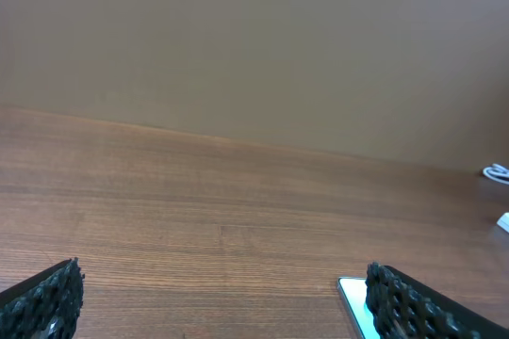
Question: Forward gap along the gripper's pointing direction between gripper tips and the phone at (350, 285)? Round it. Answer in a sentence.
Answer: In the gripper's forward direction, the gap from the tips to the phone at (350, 285) measures 17 cm.

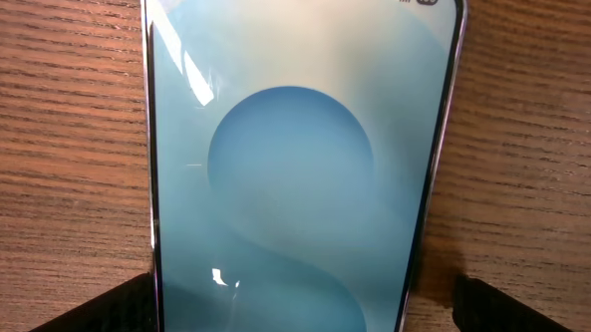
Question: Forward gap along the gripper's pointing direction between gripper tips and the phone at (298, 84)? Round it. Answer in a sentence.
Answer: In the gripper's forward direction, the gap from the tips to the phone at (298, 84) measures 1 cm.

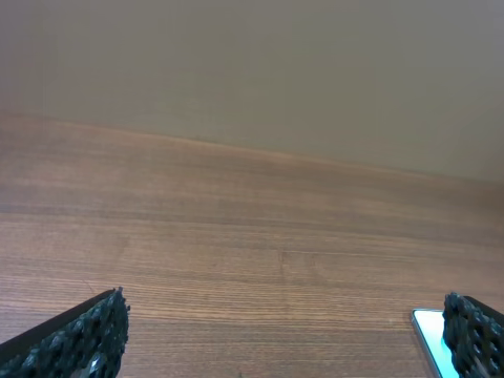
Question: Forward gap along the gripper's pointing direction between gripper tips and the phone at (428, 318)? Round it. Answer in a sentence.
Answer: In the gripper's forward direction, the gap from the tips to the phone at (428, 318) measures 17 cm.

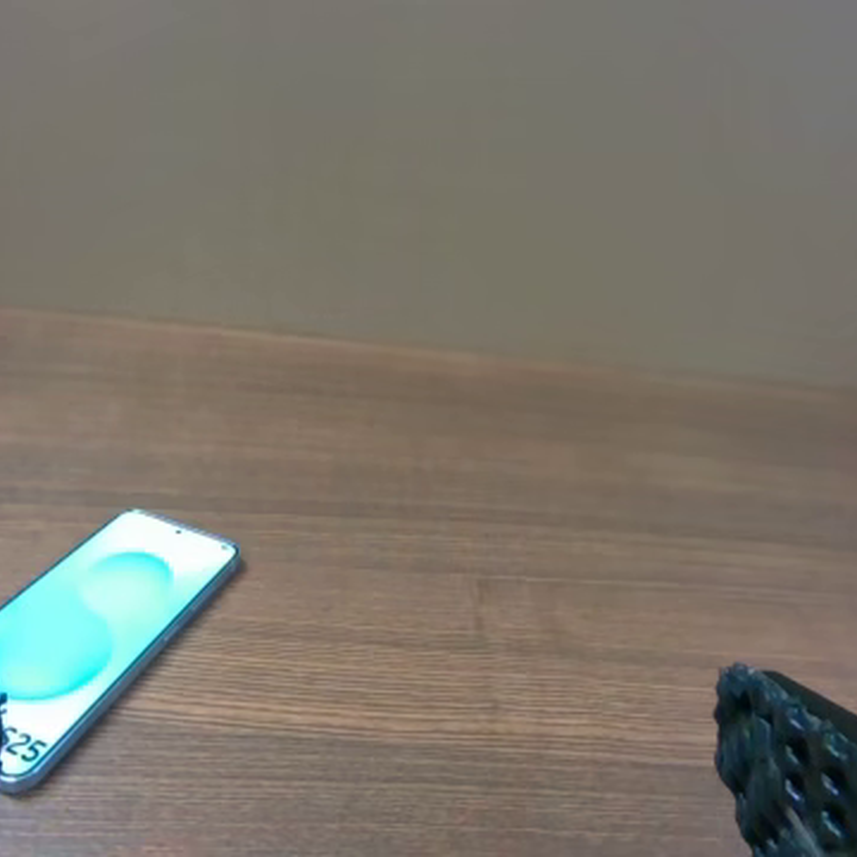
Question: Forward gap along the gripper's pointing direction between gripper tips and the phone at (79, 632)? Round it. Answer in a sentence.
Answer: In the gripper's forward direction, the gap from the tips to the phone at (79, 632) measures 18 cm.

